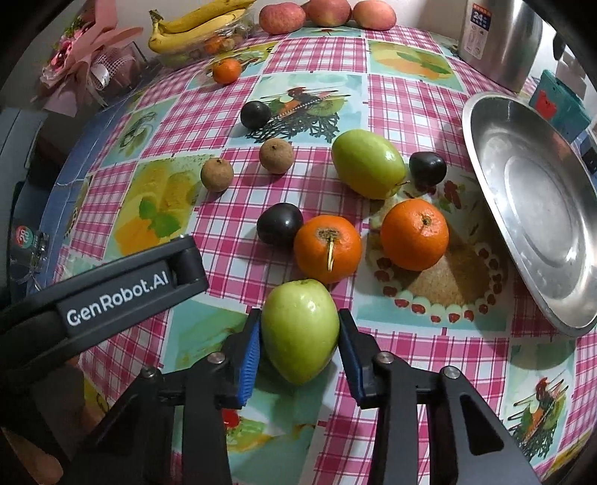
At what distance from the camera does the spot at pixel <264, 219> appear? Approximately 132 mm
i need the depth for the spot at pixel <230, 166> Approximately 155 mm
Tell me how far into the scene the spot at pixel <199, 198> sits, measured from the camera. Approximately 171 mm
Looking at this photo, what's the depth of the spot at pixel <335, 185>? Approximately 152 mm
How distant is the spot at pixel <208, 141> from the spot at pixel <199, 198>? Approximately 65 mm
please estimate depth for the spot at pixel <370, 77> Approximately 179 mm
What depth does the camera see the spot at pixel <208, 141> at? Approximately 188 mm
